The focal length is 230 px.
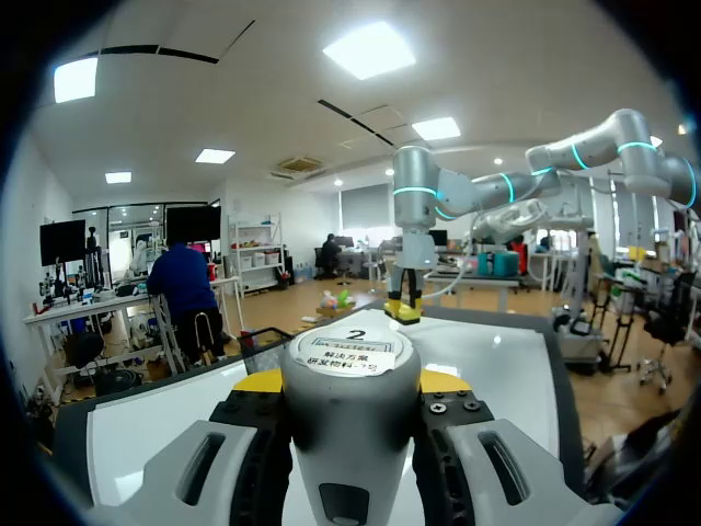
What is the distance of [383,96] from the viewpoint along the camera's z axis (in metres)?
2.027

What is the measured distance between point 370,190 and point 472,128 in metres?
3.374

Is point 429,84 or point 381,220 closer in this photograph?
point 429,84

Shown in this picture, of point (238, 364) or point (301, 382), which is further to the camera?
point (238, 364)

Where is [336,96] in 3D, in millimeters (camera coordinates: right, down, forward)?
(-211, -1914, 2011)

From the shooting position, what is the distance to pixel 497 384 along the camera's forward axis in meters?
0.320

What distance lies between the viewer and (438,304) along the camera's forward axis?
1617 mm

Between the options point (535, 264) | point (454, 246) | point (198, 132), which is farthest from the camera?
point (454, 246)

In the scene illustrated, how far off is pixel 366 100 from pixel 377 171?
8.467 ft

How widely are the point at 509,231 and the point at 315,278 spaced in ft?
16.962

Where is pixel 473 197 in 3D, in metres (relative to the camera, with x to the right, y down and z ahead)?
(0.280, -0.176, 0.483)

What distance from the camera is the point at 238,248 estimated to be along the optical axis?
14.044ft

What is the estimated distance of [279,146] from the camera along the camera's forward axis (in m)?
3.201

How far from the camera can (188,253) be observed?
1382 millimetres

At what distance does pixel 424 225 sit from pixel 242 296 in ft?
15.213

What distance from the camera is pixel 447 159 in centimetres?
375.0

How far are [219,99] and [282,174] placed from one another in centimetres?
299.6

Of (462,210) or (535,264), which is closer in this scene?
(462,210)

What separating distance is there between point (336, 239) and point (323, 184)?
4.712 ft

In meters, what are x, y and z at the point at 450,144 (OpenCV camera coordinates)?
(1.587, -2.139, 3.238)

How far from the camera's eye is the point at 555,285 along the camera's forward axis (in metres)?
3.241

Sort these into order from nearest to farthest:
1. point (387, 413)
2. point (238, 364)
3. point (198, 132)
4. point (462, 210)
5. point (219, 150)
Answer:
point (387, 413) → point (238, 364) → point (462, 210) → point (198, 132) → point (219, 150)

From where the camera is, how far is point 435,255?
491 millimetres
